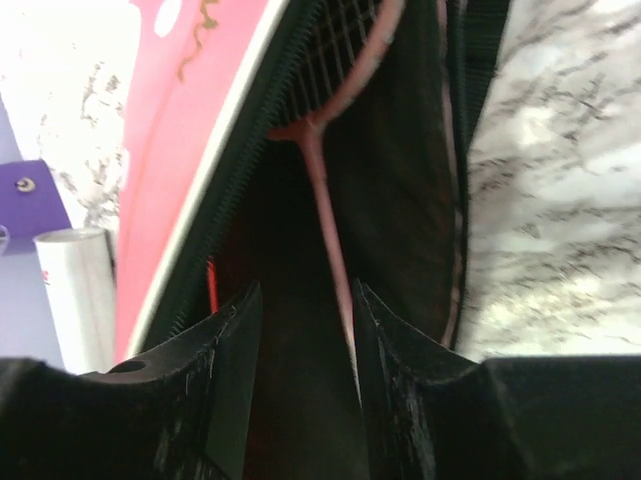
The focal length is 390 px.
**Where along the depth axis is the surface at <176, 242>, counting from the camera?**
Depth: 0.109 metres.

**If I'm looking through this camera, how far away is the surface at <49, 290>?**
Maybe 0.413 metres.

**what is distance of the surface at <170, 206> to the camera**
Its depth is about 0.114 metres.

**For this image, determine the depth of the surface at <195, 18>.**
0.135 metres.

**The surface at <202, 87> and the surface at <195, 18>: distance?**
I get 0.036 metres.

**Does the surface at <202, 87> appear closer to the camera than the surface at <429, 361> in this picture? Yes or no?**
No.

**Quick one: depth of the surface at <138, 310>?**
Depth: 0.115 metres.

**how far is the surface at <170, 206> from the surface at <49, 290> in real life**
roughly 0.392 metres

